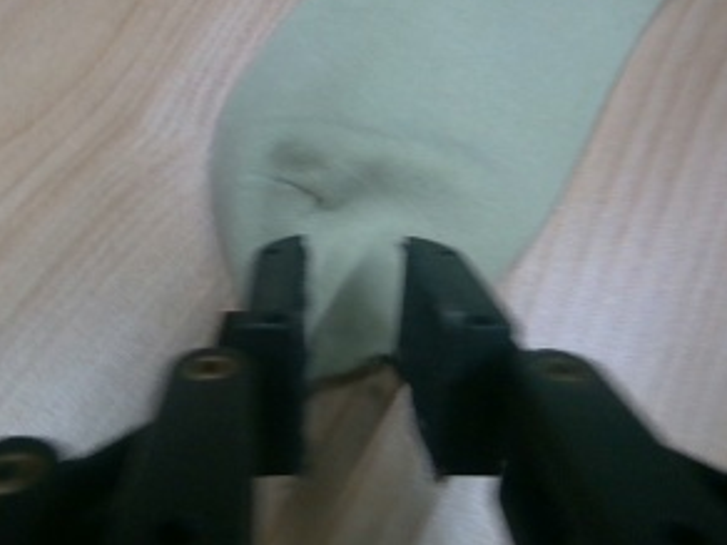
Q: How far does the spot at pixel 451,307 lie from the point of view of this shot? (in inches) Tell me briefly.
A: 3.0 inches, roughly.
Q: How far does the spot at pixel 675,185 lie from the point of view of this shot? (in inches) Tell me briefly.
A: 5.3 inches, roughly.
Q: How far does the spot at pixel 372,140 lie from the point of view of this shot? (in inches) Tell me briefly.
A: 5.0 inches, roughly.
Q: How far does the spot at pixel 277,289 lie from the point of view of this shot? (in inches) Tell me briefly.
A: 3.2 inches, roughly.
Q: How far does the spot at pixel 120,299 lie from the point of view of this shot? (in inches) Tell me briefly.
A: 4.4 inches, roughly.
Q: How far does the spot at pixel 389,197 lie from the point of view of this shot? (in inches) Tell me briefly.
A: 4.5 inches, roughly.
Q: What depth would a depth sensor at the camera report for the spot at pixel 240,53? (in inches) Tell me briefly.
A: Looks like 5.2 inches.
